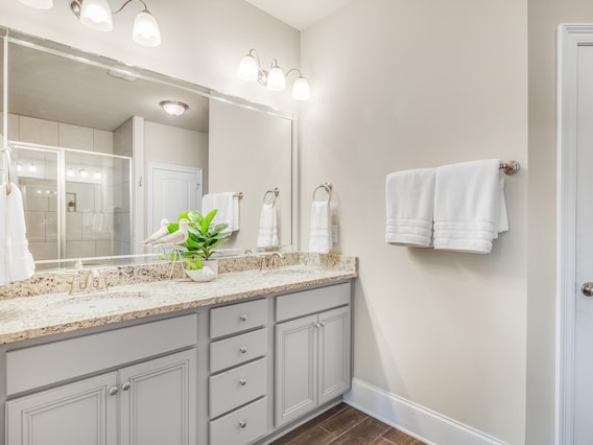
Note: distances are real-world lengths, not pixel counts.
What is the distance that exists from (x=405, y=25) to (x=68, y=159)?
6.27ft

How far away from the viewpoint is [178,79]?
1942mm

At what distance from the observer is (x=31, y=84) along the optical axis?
4.97 ft

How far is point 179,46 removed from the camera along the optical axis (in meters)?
1.94

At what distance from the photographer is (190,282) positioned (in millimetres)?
1804

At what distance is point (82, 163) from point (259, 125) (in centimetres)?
114

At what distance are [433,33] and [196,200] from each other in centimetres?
162

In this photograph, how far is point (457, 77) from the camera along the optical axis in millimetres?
1674

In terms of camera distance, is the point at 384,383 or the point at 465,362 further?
the point at 384,383

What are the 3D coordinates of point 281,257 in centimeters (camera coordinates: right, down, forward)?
(-11, 25, 242)

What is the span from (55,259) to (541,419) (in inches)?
91.9

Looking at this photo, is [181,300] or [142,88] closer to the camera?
[181,300]

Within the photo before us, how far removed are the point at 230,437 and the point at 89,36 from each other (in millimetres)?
2010

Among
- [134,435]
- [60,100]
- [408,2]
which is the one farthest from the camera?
[408,2]

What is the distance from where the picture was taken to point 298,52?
8.37 feet

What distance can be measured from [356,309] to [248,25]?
6.67ft

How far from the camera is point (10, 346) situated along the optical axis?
105 cm

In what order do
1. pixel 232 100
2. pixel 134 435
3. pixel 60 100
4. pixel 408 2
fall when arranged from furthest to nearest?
pixel 232 100
pixel 408 2
pixel 60 100
pixel 134 435

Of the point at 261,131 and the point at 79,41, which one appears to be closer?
the point at 79,41

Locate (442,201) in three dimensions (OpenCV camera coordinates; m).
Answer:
(0.72, -0.10, 1.61)

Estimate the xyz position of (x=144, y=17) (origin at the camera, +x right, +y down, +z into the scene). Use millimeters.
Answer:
(-751, -1016, 1676)

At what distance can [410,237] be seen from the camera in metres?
1.71

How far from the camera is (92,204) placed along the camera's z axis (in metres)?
1.65
